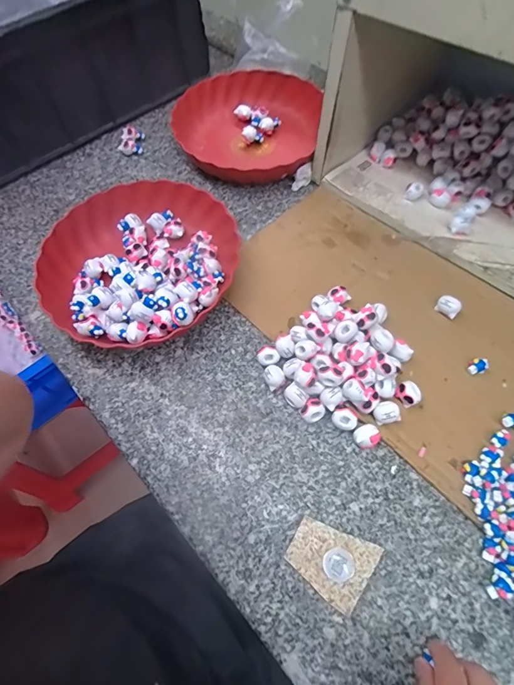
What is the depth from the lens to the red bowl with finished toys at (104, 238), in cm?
46.2
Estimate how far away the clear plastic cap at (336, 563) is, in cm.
32.5
